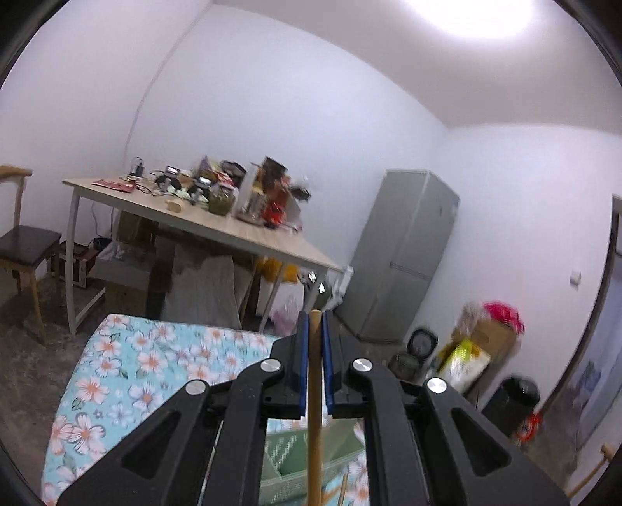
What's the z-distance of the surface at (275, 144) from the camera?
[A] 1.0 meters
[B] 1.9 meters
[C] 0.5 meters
B
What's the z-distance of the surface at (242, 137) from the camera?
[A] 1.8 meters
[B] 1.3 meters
A
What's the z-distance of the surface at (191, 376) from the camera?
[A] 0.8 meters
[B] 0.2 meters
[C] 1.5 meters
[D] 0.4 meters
D
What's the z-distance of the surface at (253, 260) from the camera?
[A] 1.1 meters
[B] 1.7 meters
B
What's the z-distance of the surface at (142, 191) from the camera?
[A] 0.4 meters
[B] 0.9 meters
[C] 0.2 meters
B
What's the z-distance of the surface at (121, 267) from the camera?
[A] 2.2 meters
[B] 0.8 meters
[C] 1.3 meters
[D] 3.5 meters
B
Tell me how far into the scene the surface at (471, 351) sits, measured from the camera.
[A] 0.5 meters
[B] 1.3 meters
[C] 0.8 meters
B
